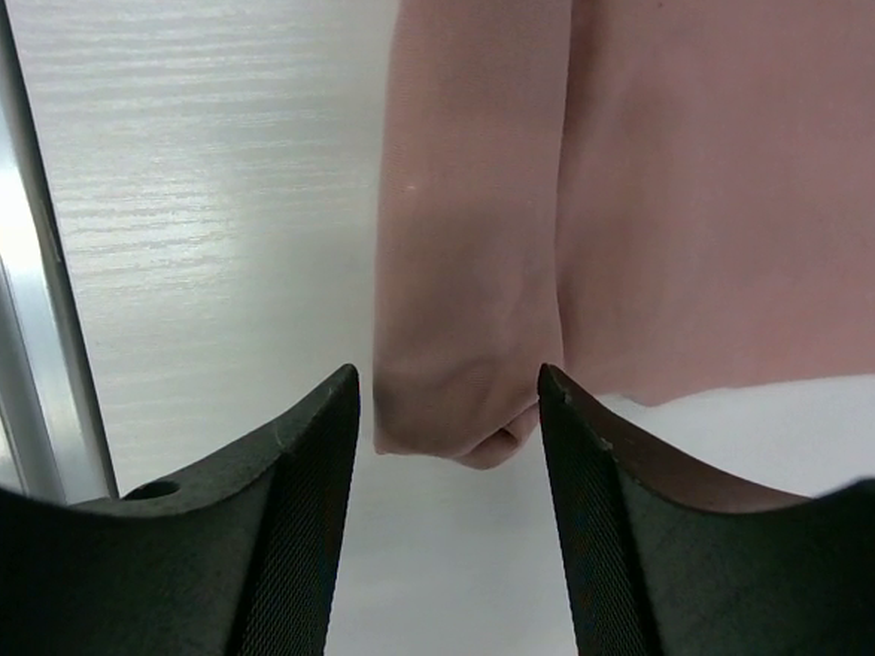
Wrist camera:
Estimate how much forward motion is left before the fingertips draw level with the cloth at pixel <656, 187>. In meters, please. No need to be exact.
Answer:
Roughly 0.06 m
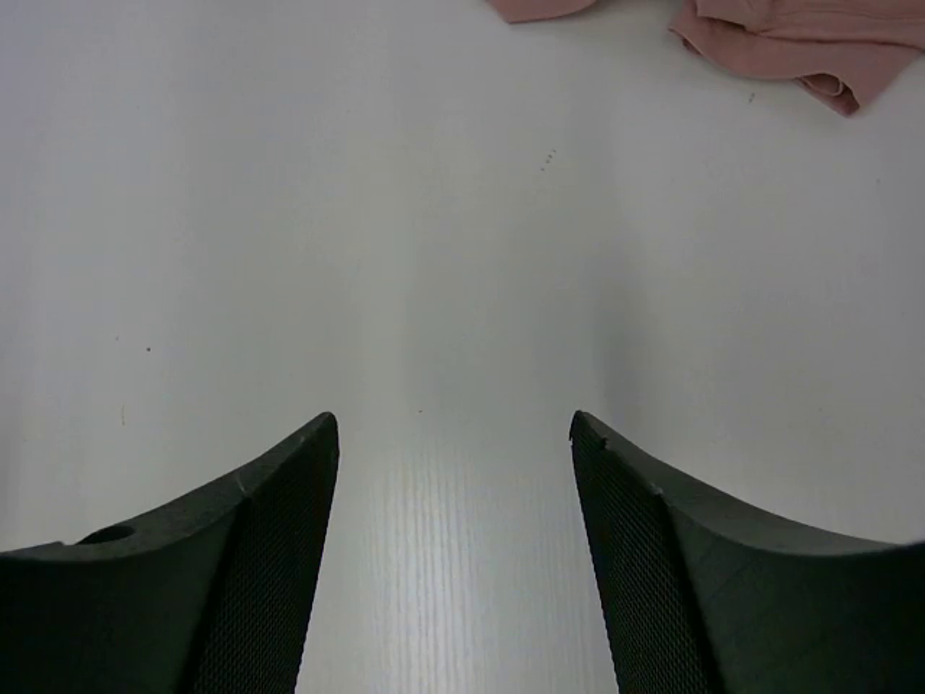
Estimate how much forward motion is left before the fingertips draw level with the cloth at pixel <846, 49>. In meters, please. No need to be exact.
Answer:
Roughly 0.21 m
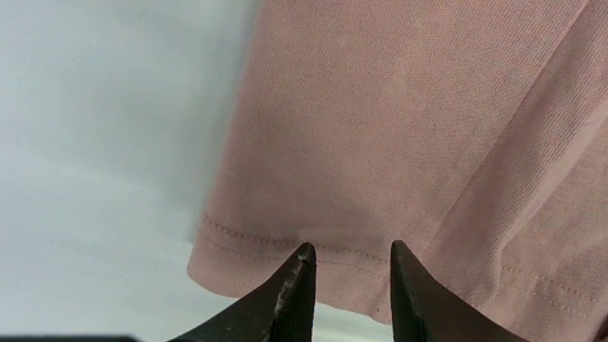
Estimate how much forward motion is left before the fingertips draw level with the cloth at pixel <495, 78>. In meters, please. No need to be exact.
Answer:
Roughly 0.03 m
